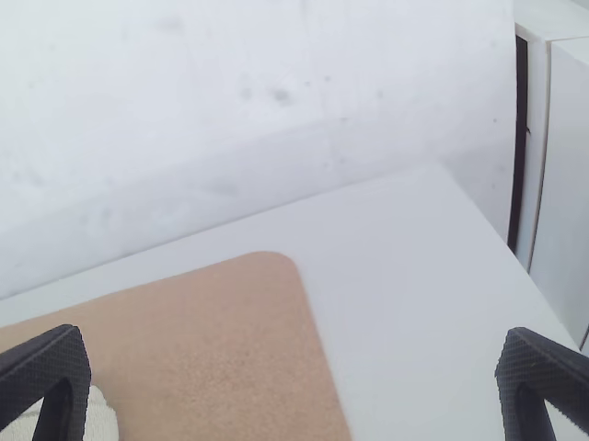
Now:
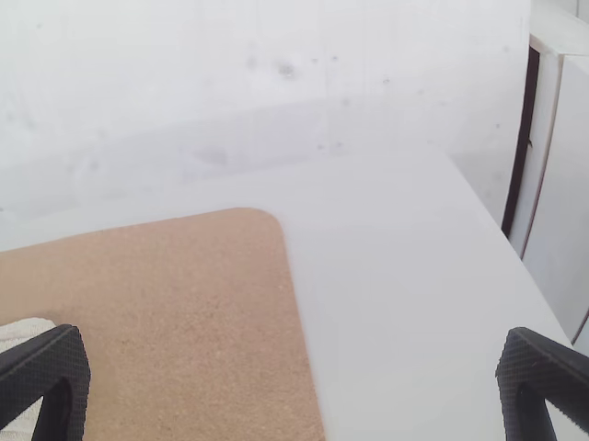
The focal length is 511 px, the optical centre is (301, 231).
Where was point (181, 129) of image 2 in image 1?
[187, 166]
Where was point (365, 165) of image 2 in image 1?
[370, 192]
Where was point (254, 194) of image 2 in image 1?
[267, 235]
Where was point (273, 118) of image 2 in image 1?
[275, 144]
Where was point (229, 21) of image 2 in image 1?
[218, 57]
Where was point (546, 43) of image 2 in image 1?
[532, 31]
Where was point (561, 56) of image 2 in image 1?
[548, 43]
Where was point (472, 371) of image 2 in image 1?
[487, 387]
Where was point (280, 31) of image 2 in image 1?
[269, 60]
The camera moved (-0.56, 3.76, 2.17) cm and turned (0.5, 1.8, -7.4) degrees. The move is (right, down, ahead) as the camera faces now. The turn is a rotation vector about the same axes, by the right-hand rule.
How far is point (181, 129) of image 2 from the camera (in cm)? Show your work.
Same point in image 1: (187, 166)
Lens distortion: too large to triangulate
Estimated depth ≈ 73.6 cm
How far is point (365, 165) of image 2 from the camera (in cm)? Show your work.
Same point in image 1: (370, 192)
Lens distortion: small
With the camera's turn undone = (370, 192) rotated by (-0.5, -1.8, 7.4) degrees = (358, 205)
Parallax in y = 205 − 165 = 40 px
Pixels from centre = 205 − 231 = -26 px
Depth = (focal length × move down − pixels from centre × move ahead) ÷ parallax = (511 × 3.76 − (-26) × 2.17) ÷ 40 = (1921.36 − (-56.42)) ÷ 40 = 1977.78 ÷ 40 = 49.4 cm
